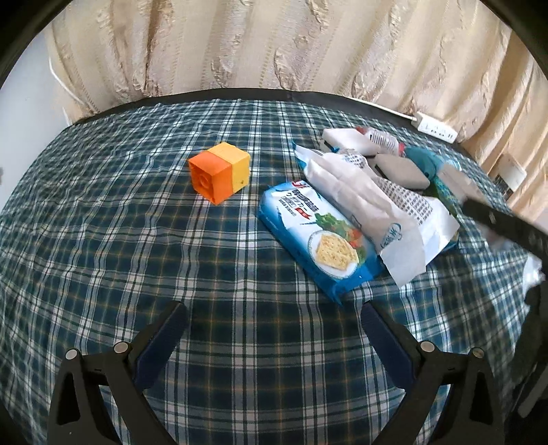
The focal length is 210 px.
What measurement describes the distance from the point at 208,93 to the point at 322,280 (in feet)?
1.31

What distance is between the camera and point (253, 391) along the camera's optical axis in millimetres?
92

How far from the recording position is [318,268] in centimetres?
11.6

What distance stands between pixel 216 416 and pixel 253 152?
0.23 meters

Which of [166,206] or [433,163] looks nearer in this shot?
[166,206]

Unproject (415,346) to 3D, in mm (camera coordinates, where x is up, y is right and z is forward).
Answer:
(-40, 53, 60)

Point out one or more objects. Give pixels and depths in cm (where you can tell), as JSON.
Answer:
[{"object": "blurred dark bar", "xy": [503, 222]}, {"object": "white packet", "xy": [377, 212], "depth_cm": 12.0}, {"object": "blue cracker packet", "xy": [318, 240], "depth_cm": 12.4}]

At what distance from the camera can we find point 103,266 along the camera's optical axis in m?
0.12

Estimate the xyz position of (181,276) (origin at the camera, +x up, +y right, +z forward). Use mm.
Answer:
(-22, -60, 124)

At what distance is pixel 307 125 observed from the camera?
0.27m

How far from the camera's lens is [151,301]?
112 mm

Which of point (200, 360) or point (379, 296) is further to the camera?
point (379, 296)

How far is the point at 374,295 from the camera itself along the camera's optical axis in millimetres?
129

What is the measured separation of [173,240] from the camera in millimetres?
138

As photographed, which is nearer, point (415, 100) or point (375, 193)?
point (375, 193)

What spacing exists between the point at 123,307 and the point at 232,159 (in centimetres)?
13.1

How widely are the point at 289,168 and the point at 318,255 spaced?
0.368 ft

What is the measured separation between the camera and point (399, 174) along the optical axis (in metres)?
0.18
